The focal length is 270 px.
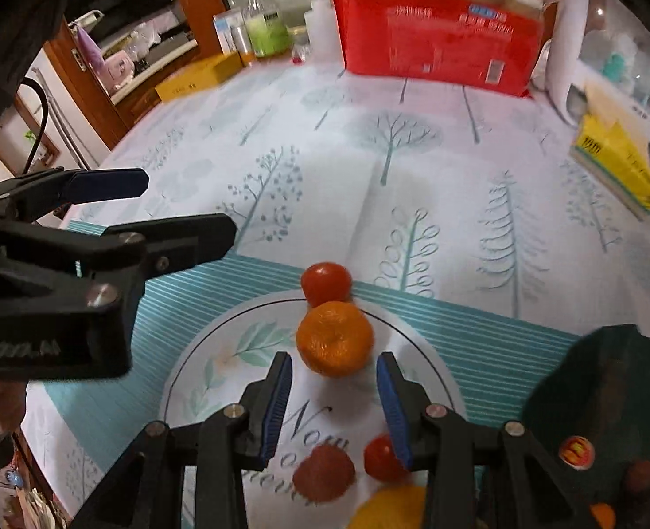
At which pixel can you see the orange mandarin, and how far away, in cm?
(334,338), 12.4 cm

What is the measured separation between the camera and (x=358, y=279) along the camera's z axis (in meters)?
0.173

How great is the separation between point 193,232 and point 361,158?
7.25 inches

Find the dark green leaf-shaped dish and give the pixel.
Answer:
[599, 405]

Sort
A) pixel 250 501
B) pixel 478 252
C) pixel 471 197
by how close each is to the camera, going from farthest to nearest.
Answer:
pixel 471 197
pixel 478 252
pixel 250 501

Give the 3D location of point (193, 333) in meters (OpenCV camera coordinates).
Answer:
(-0.095, 0.048, 0.173)

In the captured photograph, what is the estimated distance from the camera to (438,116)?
25.5 centimetres

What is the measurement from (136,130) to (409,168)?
546mm

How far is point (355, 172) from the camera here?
0.222m

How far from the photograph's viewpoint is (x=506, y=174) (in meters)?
0.201

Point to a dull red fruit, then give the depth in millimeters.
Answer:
[324,474], 98 millimeters

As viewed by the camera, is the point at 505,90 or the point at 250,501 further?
the point at 505,90

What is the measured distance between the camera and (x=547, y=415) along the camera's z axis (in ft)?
0.310

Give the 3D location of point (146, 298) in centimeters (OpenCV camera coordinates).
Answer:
(-15.4, 2.5, 19.6)

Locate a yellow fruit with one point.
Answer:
(388, 523)

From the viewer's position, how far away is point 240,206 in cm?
22.4

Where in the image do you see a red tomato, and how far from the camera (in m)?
[326,283], 0.151 m

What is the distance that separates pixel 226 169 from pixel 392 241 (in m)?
0.185

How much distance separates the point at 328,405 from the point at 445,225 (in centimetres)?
14.6

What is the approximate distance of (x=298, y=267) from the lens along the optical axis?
0.184m

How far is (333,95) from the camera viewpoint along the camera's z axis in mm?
303

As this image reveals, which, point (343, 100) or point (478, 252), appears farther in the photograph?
point (343, 100)
